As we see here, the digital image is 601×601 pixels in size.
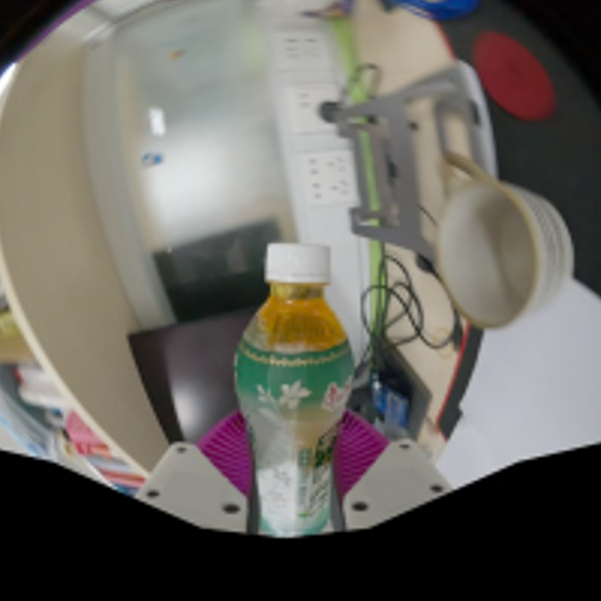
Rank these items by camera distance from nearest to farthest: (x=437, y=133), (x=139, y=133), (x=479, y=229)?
(x=479, y=229) < (x=437, y=133) < (x=139, y=133)

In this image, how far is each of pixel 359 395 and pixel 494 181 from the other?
1.682ft

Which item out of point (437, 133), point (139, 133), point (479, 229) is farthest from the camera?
point (139, 133)

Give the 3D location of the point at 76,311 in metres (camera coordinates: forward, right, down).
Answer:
(0.248, -0.291, 0.014)

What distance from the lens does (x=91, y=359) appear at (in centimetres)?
26.2

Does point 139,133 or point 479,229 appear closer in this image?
point 479,229

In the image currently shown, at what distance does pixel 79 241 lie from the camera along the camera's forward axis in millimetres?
267

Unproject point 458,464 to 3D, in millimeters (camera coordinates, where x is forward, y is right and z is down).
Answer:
(268, 233, 236)

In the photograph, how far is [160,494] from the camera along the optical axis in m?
0.059

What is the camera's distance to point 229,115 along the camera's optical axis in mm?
322

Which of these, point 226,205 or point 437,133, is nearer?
point 437,133

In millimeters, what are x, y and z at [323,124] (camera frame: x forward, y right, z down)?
(322, 37, -257)

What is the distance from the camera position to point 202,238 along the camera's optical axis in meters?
0.407

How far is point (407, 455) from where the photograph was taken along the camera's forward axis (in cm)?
8.7

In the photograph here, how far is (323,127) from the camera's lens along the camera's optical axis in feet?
1.062

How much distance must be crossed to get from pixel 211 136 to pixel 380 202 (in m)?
0.272

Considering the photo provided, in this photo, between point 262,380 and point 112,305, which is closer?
point 262,380

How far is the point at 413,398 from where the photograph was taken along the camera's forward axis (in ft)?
1.338

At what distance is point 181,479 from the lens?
0.070 m

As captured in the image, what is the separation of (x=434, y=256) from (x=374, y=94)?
256 mm

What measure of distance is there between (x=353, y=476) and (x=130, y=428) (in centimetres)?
38.0

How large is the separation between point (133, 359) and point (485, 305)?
0.479 meters

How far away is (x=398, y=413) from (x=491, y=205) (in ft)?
1.328
